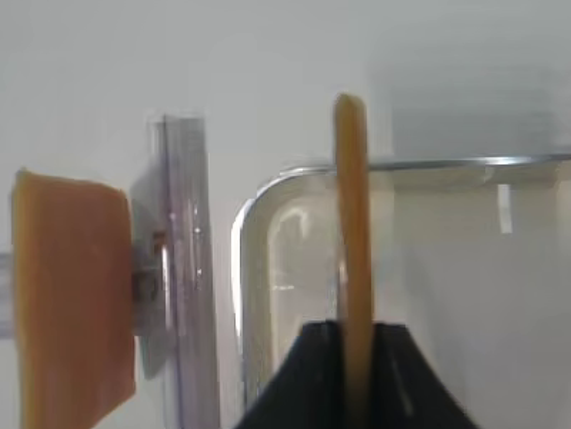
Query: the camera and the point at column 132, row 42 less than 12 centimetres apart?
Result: Nope
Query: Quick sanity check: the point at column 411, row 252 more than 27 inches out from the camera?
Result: Nope
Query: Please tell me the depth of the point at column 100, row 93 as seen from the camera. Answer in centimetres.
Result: Depth: 29.3 centimetres.
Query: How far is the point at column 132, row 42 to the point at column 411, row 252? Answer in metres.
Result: Roughly 0.143 metres in a straight line.
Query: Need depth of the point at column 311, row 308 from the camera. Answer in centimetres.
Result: 29.0 centimetres, roughly.
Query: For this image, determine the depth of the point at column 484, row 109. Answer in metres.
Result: It's about 0.276 metres away.
